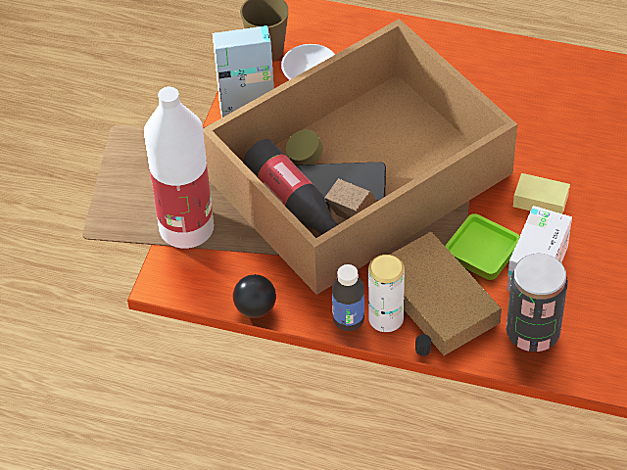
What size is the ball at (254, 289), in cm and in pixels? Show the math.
Actual span: about 6.5 cm
Edge pixels: (254, 274), (254, 317)
Apparent span = 317 - 274 = 43 px
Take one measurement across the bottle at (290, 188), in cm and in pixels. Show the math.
Actual span: about 5.4 cm
Edge pixels: (279, 200), (304, 176)
Apparent span = sqrt((304 - 279)^2 + (200 - 176)^2) = 35 px
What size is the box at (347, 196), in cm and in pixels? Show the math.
Actual span: about 5.5 cm
Edge pixels: (332, 208), (359, 188)
Apparent span = sqrt((359 - 332)^2 + (208 - 188)^2) = 34 px
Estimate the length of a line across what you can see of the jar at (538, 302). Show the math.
Actual span: about 7.8 cm
Edge pixels: (509, 299), (563, 305)
Apparent span = sqrt((563 - 509)^2 + (305 - 299)^2) = 54 px
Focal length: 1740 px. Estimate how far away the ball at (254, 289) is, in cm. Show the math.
Depth = focal length * actual span / apparent span = 1740 * 6.5 / 43 = 263.0 cm
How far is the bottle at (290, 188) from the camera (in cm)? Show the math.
Depth = focal length * actual span / apparent span = 1740 * 5.4 / 35 = 268.5 cm
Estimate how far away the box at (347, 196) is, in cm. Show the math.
Depth = focal length * actual span / apparent span = 1740 * 5.5 / 34 = 281.5 cm
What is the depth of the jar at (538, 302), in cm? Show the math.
Depth = focal length * actual span / apparent span = 1740 * 7.8 / 54 = 251.3 cm
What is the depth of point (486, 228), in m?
2.773
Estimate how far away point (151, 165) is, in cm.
264.3
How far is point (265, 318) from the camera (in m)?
2.683
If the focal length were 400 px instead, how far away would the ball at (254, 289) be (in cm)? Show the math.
Depth = focal length * actual span / apparent span = 400 * 6.5 / 43 = 60.5 cm
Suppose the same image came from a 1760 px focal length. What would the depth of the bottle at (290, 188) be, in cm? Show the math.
Depth = focal length * actual span / apparent span = 1760 * 5.4 / 35 = 271.5 cm
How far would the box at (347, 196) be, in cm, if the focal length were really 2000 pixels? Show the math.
Depth = focal length * actual span / apparent span = 2000 * 5.5 / 34 = 323.5 cm
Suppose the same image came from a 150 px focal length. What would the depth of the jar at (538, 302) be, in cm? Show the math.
Depth = focal length * actual span / apparent span = 150 * 7.8 / 54 = 21.7 cm
